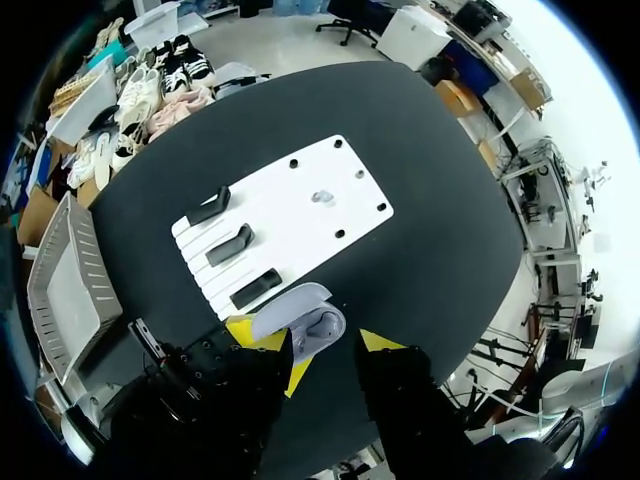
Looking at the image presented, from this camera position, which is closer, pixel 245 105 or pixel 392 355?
pixel 392 355

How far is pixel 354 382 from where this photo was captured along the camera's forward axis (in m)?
0.287

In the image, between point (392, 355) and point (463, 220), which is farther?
point (463, 220)

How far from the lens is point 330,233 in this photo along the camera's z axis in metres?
0.290

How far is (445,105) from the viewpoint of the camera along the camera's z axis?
403 millimetres

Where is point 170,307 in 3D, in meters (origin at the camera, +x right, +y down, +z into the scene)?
(-0.222, 0.081, 0.237)

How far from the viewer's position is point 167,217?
0.811 feet

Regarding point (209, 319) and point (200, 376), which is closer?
point (200, 376)

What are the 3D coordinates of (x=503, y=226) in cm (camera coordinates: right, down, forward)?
(47.2, -6.5, 40.7)

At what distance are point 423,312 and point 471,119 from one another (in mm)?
2503

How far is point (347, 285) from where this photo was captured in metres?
0.296

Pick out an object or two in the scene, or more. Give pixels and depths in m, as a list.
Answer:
- case (302, 322): 0.114 m

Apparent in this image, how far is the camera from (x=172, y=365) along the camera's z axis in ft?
0.300

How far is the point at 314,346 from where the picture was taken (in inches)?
4.50

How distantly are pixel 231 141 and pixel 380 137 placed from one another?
0.256 m

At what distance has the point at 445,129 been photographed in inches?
15.10

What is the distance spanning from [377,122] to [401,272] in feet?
0.915

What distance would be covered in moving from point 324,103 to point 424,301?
0.395 m
